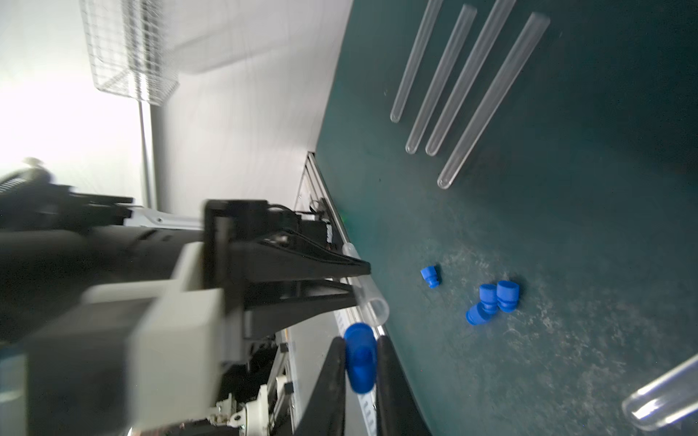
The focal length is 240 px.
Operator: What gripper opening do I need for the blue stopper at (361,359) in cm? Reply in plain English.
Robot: The width across the blue stopper at (361,359) works out to 1.1 centimeters.
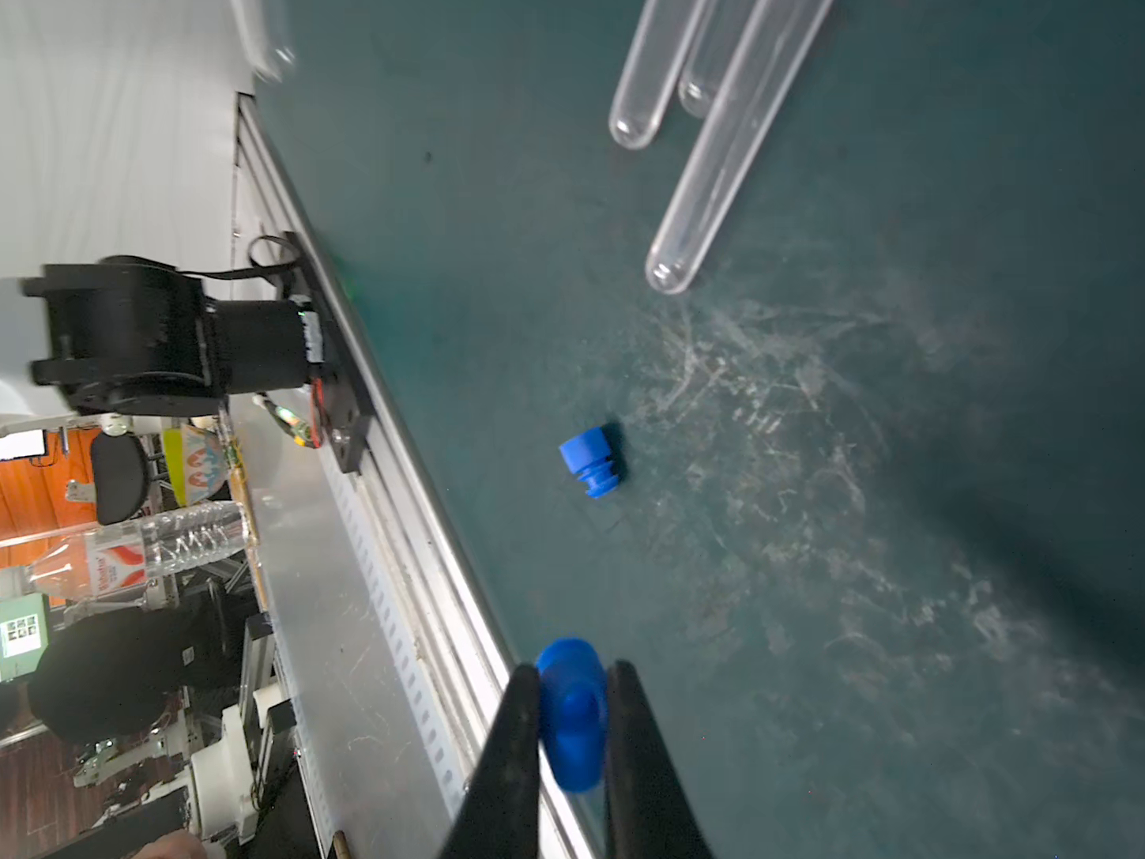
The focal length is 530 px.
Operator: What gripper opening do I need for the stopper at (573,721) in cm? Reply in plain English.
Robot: The width across the stopper at (573,721) works out to 1.1 centimeters.
